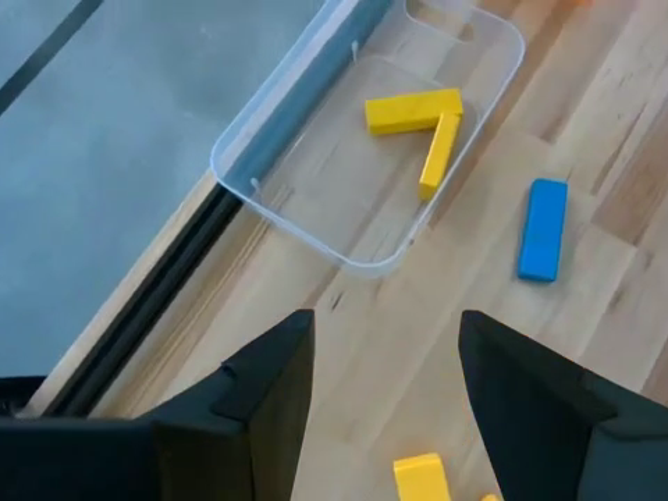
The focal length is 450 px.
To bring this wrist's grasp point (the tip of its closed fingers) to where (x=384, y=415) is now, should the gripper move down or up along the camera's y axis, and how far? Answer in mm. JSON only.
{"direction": "down", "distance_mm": 95}

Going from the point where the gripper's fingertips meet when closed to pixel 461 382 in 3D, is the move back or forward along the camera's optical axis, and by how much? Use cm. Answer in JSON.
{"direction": "forward", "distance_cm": 20.4}

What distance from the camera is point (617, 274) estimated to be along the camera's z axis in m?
0.321

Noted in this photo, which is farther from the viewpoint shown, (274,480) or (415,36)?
(415,36)

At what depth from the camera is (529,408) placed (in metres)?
0.073

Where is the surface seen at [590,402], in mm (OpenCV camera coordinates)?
(37, 22, 63)

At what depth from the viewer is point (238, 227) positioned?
36.4cm

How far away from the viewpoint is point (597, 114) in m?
0.357

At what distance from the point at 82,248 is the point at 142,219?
0.625 feet

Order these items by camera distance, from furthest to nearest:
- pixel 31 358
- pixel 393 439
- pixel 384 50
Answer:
pixel 31 358 > pixel 384 50 > pixel 393 439

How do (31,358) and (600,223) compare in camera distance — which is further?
(31,358)

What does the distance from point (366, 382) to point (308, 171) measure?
171 millimetres

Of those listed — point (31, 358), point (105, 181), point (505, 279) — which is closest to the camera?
point (505, 279)

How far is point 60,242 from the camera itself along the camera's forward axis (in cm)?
134.6

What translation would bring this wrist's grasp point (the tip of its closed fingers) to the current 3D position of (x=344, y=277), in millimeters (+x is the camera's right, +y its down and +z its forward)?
(-7, 1, 234)

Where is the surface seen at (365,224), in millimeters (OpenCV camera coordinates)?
(25, -20, 353)

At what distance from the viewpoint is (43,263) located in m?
1.334

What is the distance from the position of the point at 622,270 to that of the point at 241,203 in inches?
11.60

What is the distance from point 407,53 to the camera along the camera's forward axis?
0.391 meters

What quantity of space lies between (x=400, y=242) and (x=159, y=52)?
1469 millimetres

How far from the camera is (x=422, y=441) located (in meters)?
0.305

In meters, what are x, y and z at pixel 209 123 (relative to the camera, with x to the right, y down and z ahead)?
(-0.382, -0.392, 1.407)

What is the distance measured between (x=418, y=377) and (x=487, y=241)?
115mm

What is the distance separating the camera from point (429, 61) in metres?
0.387

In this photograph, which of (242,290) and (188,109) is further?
(188,109)

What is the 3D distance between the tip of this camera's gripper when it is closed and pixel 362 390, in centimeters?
22.5

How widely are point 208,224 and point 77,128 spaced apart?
1361 mm
